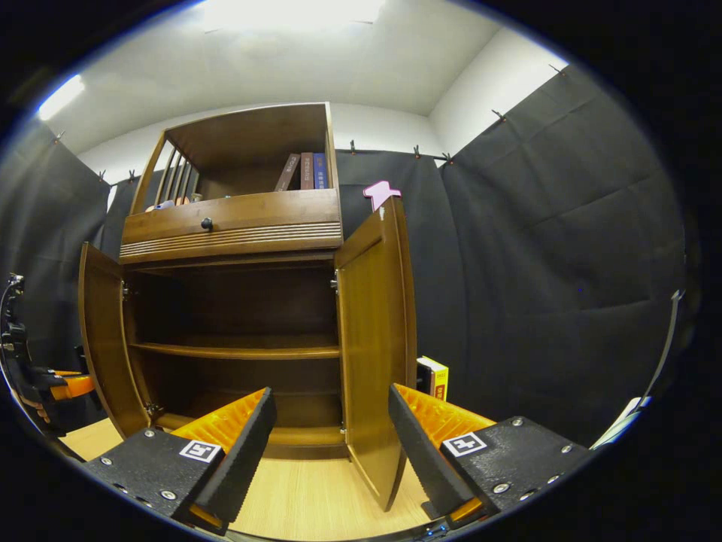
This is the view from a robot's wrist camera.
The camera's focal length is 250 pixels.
is point (247, 306) more distant from the lens than point (425, 341)
Return a boolean. False
Which is nearer to the camera, would you say: point (476, 201) or point (271, 343)? That's point (271, 343).
distance from point (476, 201) to point (530, 248)? Straight line: 462 mm.
Under 340 mm from the camera, point (280, 436)? Return a boolean. False
